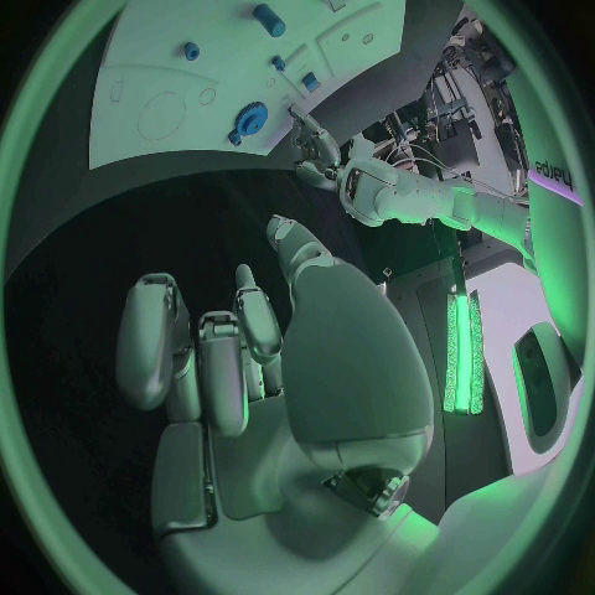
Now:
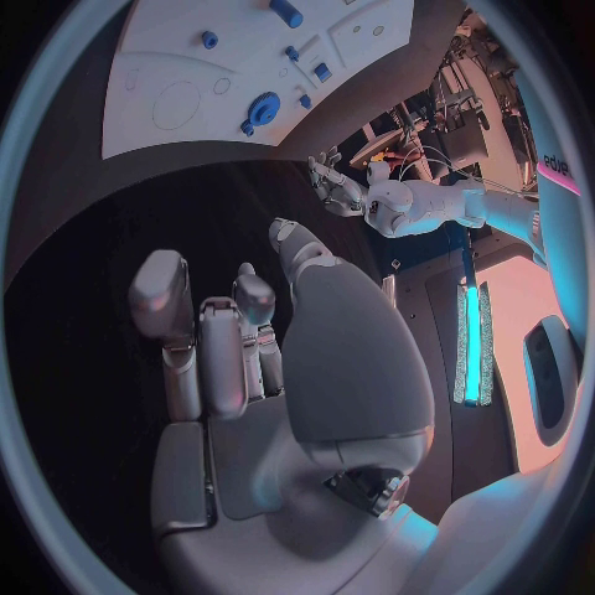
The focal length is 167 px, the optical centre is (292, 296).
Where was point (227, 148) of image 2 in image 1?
[215, 157]
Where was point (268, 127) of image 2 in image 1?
[256, 136]
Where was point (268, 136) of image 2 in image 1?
[257, 146]
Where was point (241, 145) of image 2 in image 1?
[229, 155]
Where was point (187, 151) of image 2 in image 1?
[175, 161]
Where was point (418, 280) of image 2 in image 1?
[409, 288]
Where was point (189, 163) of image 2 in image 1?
[176, 172]
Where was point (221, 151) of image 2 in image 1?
[209, 161]
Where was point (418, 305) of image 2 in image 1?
[409, 313]
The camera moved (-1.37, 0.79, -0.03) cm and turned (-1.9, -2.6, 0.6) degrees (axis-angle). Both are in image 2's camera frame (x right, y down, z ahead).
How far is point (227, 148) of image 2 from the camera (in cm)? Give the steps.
In image 1: (215, 157)
Lens distortion: too large to triangulate
Estimated depth ≈ 26.6 cm
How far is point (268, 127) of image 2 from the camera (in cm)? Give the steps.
In image 1: (256, 136)
Lens distortion: too large to triangulate
Estimated depth ≈ 28.6 cm
